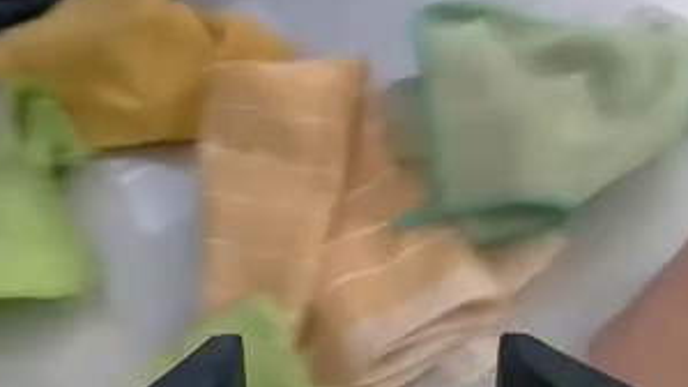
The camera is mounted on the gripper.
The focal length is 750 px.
If I'm looking through this camera, how far away is the spot at pixel 507,321?
[A] 43 cm [B] 25 cm [C] 72 cm [D] 122 cm
Answer: A
The spot at pixel 376,342 from the spot at pixel 72,77, distance?
[A] 30 cm [B] 64 cm [C] 14 cm
Answer: A
If I'm looking through this camera, how far away is the spot at pixel 555,312?
[A] 20 cm [B] 43 cm
Answer: B
Need the farther of the spot at pixel 72,77 and the spot at pixel 376,342 from the camera.
[A] the spot at pixel 72,77 [B] the spot at pixel 376,342
Answer: A
Not the pixel distance, the real one: how far is the spot at pixel 555,312 from the spot at pixel 631,109?
[A] 50 cm [B] 25 cm [C] 99 cm [D] 13 cm
Answer: D
Range to the spot at pixel 663,63?
[A] 346 cm [B] 88 cm [C] 45 cm [D] 175 cm
Answer: C
